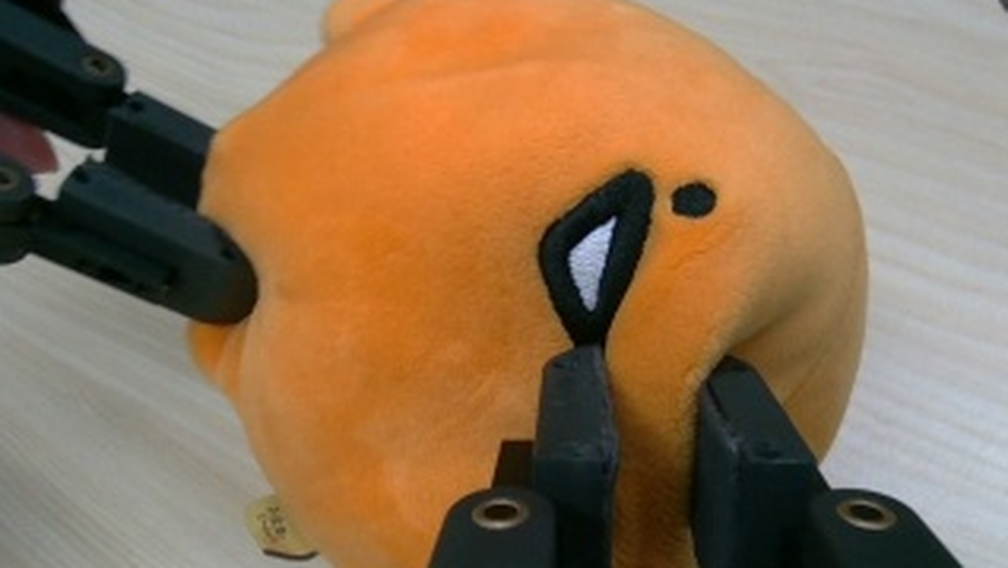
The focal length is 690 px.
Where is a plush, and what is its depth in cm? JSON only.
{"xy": [518, 185], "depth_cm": 9.4}
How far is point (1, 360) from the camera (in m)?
0.254
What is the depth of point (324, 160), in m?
0.102
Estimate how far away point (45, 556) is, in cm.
21.3
